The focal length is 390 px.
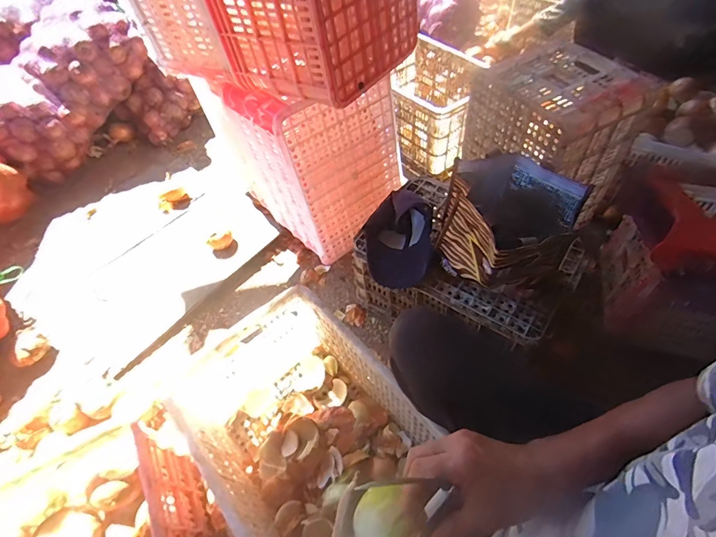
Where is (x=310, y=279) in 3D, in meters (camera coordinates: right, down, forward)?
(-0.144, 0.034, 1.201)

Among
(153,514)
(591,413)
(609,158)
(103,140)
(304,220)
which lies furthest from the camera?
(103,140)

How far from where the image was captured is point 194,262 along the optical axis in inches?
48.60

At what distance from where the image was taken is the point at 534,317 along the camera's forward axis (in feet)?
2.544

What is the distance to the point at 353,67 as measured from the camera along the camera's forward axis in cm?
73.5

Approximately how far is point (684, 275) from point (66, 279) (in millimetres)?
1609

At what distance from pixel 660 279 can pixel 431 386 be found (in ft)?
1.710

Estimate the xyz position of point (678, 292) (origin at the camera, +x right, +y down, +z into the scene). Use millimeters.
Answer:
(616, 45, 711)

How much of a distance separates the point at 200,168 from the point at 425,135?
2.831 ft

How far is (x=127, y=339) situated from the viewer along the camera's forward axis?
3.621ft

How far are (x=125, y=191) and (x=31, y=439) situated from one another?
2.738 ft

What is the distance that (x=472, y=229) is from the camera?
69.6 centimetres

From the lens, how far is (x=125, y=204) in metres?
1.381

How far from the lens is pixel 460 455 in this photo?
34.2 centimetres

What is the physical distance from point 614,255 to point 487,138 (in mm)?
438

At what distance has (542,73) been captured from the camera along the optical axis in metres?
0.818

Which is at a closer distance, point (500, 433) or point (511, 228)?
point (500, 433)

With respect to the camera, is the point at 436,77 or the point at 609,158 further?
the point at 436,77

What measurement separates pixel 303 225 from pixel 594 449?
87.8 centimetres

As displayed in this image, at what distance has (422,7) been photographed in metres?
1.436

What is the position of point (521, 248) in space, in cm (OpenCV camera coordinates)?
(26.6, -3.3, 61.0)

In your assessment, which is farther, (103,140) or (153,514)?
(103,140)

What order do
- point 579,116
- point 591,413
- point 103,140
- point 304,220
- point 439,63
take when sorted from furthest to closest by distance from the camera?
point 103,140, point 439,63, point 304,220, point 579,116, point 591,413
